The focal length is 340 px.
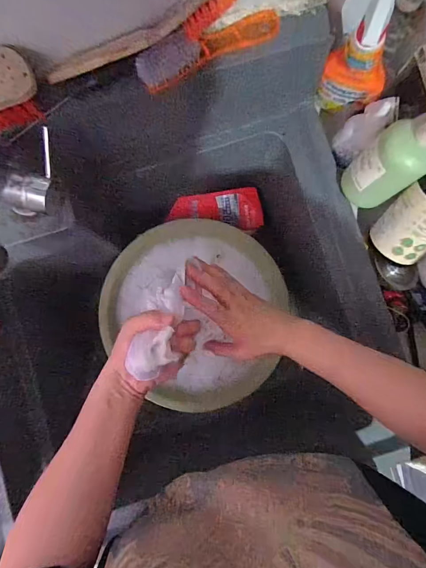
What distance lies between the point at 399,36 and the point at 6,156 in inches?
21.95

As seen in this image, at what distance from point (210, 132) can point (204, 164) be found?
0.06 meters

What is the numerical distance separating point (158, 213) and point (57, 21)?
12.09 inches

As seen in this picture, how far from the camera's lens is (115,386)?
392 mm

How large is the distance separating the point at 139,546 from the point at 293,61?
1.980 feet

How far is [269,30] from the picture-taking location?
445 millimetres

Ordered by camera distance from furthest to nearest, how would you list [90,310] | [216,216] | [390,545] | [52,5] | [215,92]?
1. [216,216]
2. [90,310]
3. [215,92]
4. [52,5]
5. [390,545]

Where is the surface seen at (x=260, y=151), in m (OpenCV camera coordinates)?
(0.083, -0.232, 0.590)

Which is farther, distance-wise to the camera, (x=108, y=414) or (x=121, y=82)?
(x=121, y=82)

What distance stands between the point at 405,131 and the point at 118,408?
1.568ft

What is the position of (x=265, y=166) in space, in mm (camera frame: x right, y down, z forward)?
(96, -214, 613)

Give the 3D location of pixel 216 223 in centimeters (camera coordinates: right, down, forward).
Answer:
(0.7, -11.7, 65.8)

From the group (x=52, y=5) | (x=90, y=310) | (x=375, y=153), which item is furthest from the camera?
(x=90, y=310)

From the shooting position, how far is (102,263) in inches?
23.95

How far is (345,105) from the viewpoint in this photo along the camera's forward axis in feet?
1.76

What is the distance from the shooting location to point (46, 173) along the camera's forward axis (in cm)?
39.2

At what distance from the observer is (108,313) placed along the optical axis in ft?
2.07

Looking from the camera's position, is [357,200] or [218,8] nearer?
[218,8]

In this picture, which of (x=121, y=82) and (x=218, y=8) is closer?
(x=218, y=8)

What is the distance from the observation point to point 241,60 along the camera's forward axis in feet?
1.53

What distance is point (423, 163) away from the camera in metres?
0.43

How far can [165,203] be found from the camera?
0.63 m

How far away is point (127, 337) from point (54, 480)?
0.16 meters
